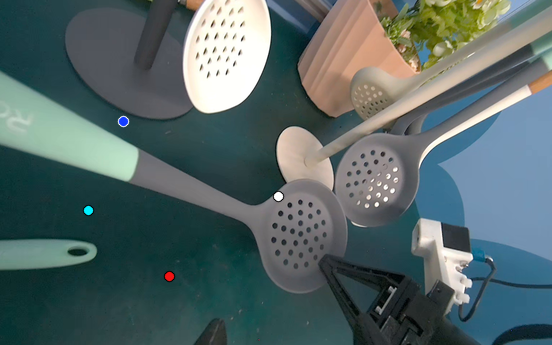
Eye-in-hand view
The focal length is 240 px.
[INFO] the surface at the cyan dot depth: 8.9 inches
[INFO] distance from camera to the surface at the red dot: 9.6 inches
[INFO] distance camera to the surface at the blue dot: 10.6 inches
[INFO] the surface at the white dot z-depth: 9.2 inches
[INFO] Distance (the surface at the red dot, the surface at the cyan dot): 3.6 inches
